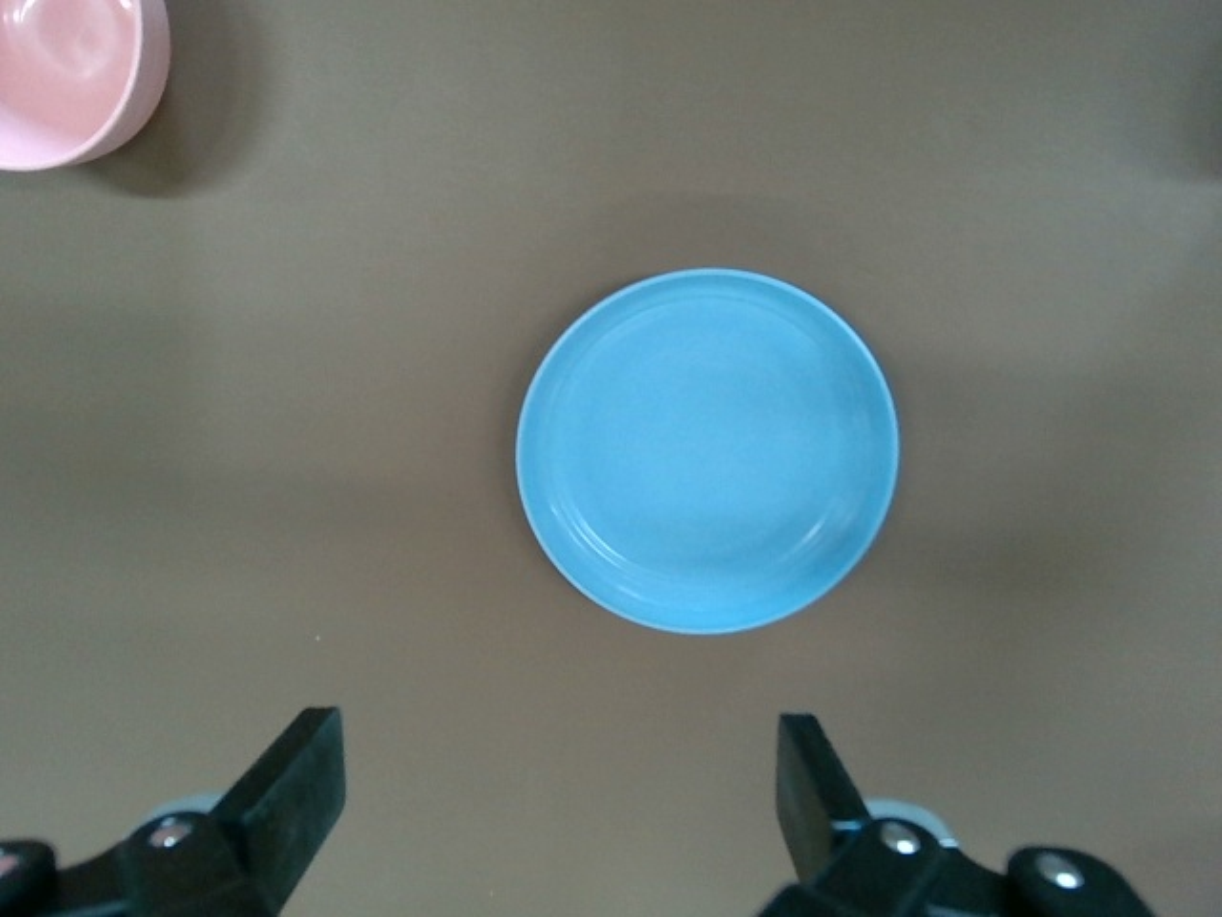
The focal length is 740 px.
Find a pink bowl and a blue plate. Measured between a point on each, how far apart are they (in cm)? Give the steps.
Pink bowl: at (83, 62), depth: about 35.8 cm
Blue plate: at (711, 434), depth: about 40.1 cm
Gap across the image: about 36.0 cm
Depth gap = 40.1 - 35.8 = 4.3 cm
Straight-line distance = sqrt(gap across the image^2 + depth gap^2) = sqrt(36.0^2 + 4.3^2) = 36.3 cm
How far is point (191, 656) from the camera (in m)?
0.463
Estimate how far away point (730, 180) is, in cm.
36.8
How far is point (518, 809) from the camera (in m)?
0.484
